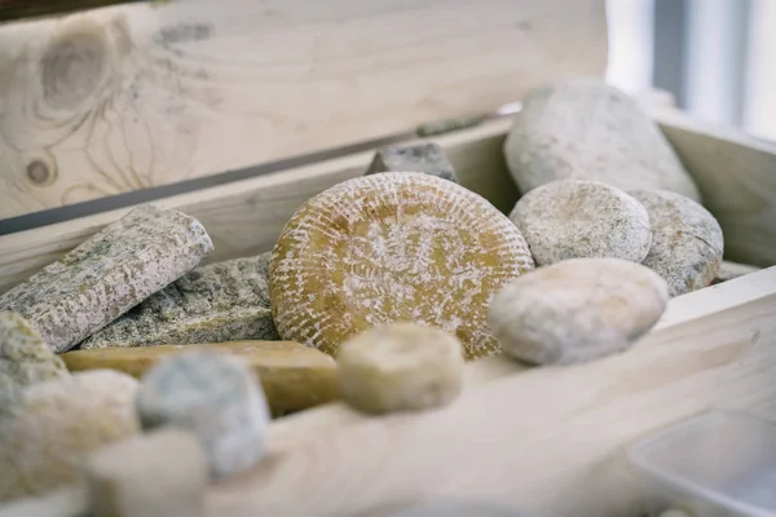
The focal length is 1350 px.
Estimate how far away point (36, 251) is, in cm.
94.9
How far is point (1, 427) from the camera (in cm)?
72.2
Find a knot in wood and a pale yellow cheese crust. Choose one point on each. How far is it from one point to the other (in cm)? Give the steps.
Knot in wood: at (73, 67), depth: about 97.0 cm
Pale yellow cheese crust: at (393, 260), depth: about 89.4 cm
Difference across the image: about 26.8 cm
Depth difference = 97.0 - 89.4 = 7.6 cm
Total distance = sqrt(difference across the image^2 + depth difference^2) = sqrt(26.8^2 + 7.6^2) = 27.9 cm
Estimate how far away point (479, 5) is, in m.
1.119
